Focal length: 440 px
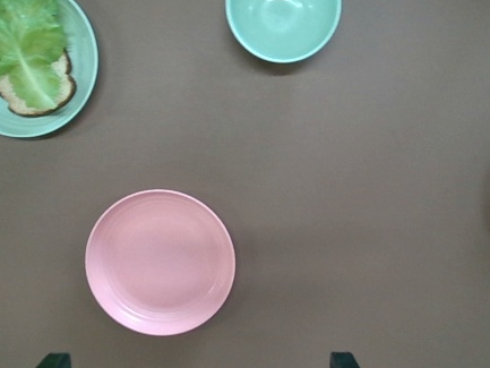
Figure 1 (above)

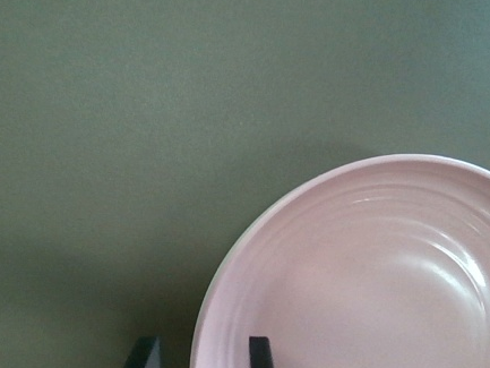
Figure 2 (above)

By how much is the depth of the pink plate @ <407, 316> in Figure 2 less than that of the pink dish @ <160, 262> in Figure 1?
0.385 meters
